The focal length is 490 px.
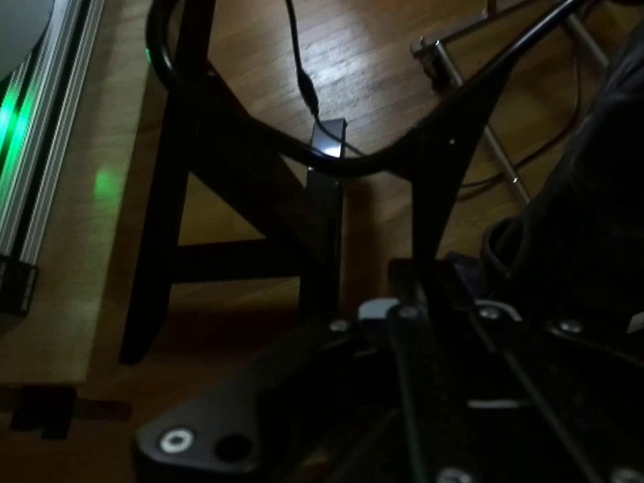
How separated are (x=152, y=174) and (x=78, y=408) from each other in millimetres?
221

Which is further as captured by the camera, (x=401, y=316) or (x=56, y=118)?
(x=56, y=118)

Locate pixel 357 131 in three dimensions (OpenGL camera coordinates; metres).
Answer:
(0.088, 0.269, -1.206)

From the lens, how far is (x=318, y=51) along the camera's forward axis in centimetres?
133.5

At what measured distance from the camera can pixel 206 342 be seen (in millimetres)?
1146

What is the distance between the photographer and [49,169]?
392 millimetres

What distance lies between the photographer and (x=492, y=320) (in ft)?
0.410

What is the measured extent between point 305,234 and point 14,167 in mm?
496

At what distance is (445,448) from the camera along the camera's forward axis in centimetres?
7.4

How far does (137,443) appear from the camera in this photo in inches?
3.28

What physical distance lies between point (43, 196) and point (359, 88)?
98.4 centimetres

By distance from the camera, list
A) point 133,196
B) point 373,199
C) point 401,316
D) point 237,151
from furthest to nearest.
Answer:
point 373,199 → point 237,151 → point 133,196 → point 401,316

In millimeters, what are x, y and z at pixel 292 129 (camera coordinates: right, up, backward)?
(-76, 286, -1262)

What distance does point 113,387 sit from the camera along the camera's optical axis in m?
1.180

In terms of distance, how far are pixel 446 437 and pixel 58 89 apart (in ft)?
1.429

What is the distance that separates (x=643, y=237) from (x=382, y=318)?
0.390m

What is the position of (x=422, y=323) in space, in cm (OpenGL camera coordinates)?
(2.5, -2.1, -12.2)

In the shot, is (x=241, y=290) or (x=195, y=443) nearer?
(x=195, y=443)

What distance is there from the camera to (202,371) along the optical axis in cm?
112.4

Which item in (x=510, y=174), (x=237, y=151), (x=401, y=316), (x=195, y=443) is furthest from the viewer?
(x=510, y=174)

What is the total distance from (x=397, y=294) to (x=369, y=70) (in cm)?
120.9

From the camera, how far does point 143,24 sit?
17.29 inches

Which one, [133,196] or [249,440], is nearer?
[249,440]
